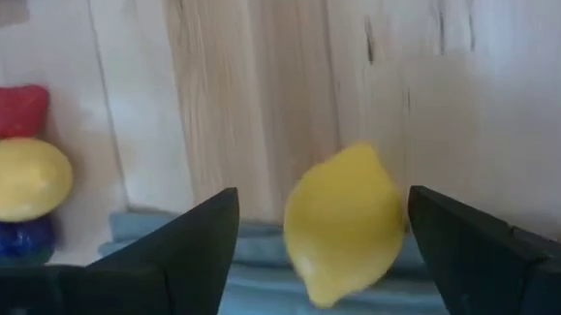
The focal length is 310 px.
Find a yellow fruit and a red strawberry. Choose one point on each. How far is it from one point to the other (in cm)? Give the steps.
Yellow fruit: pixel (27, 168), depth: about 15.5 cm
Red strawberry: pixel (16, 104), depth: about 16.8 cm
Difference across the image: about 3.8 cm
Depth difference = 16.8 - 15.5 = 1.3 cm
Distance = sqrt(difference across the image^2 + depth difference^2) = sqrt(3.8^2 + 1.3^2) = 4.0 cm
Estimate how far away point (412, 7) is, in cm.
11.9
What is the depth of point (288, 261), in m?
0.145
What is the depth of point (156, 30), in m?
0.153
